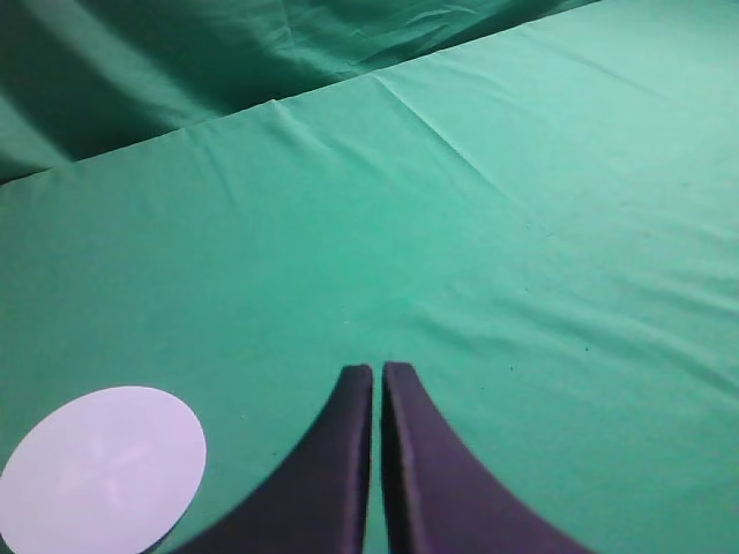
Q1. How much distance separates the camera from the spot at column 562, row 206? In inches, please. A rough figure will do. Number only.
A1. 20

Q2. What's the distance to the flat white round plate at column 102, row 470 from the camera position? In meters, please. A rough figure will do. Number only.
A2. 0.35

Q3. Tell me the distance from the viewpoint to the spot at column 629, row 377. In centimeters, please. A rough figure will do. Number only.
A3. 37

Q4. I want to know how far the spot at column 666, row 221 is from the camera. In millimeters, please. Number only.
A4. 469

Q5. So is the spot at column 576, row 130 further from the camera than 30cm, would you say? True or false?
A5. true

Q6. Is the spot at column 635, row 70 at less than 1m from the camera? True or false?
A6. true

